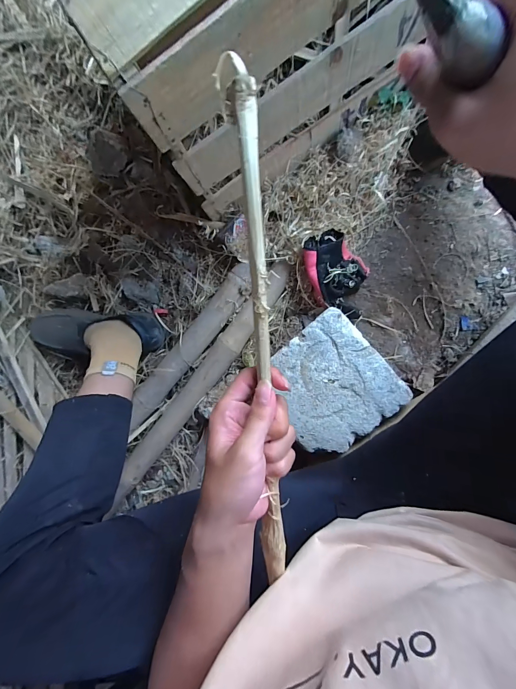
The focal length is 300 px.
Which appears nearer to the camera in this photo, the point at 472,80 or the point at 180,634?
the point at 472,80

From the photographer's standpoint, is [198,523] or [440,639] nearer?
[440,639]

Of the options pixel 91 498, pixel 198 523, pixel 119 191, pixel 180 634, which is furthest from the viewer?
pixel 119 191

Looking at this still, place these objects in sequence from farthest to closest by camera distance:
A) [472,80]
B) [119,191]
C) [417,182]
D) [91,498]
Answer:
[119,191] → [417,182] → [91,498] → [472,80]

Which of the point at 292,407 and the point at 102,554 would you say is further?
the point at 292,407

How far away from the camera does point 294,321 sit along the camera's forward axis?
0.595 metres

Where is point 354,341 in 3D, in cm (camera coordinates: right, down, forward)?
(15.5, -0.5, 48.6)

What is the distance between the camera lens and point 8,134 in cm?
65.8

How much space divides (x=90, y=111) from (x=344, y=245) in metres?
0.619

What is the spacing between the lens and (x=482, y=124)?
0.166 m

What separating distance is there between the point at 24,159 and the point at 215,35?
2.010 feet

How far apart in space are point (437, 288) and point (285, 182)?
1.105 feet

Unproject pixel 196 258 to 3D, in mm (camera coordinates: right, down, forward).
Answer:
(-131, -181, 640)

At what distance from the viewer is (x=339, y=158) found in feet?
1.726

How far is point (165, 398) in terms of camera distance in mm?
612

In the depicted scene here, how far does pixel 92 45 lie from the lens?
27.4cm

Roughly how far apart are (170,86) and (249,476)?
1.222 ft

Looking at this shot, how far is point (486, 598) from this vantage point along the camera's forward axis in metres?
0.191

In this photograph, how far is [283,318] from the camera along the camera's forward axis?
0.594 meters

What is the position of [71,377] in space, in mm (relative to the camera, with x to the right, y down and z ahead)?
(-410, 73, 666)

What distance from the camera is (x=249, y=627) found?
0.257 m

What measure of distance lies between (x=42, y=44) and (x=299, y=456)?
0.976m

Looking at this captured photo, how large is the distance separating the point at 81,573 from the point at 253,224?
1.285 ft
